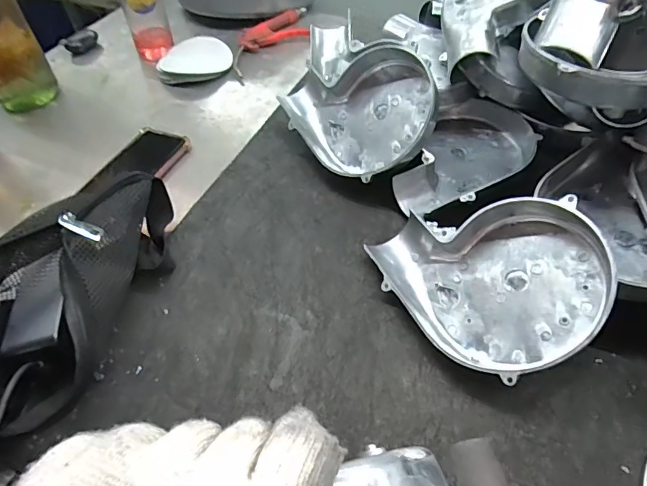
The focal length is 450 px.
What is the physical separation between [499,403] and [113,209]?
388 mm

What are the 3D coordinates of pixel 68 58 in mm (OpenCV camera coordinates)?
(-450, -325, 800)

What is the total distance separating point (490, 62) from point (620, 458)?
0.421 m

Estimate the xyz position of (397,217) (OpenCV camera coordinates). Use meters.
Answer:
(0.082, -0.028, 0.502)

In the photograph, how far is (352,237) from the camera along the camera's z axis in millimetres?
484

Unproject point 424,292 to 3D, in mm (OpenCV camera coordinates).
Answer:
(96, 47, 430)

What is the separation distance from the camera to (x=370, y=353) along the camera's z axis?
0.400 metres

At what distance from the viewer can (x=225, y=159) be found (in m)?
0.596

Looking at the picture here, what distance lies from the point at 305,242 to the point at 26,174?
1.268 ft

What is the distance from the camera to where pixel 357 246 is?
1.565ft

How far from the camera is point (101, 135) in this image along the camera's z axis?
2.210 ft

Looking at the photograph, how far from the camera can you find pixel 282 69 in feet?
2.415

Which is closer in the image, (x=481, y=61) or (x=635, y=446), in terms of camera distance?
(x=635, y=446)

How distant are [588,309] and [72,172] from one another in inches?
24.89

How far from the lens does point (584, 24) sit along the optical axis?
0.369m

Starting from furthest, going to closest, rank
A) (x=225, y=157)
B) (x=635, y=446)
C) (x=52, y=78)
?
(x=52, y=78) > (x=225, y=157) > (x=635, y=446)

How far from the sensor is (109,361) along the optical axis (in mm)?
406

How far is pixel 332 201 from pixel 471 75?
22.6 cm

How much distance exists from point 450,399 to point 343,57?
447 mm

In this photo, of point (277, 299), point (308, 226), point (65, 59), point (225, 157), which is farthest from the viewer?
point (65, 59)

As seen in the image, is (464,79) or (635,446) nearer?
(635,446)

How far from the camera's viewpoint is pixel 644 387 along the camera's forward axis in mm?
367

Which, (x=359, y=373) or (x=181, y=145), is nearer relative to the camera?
(x=359, y=373)
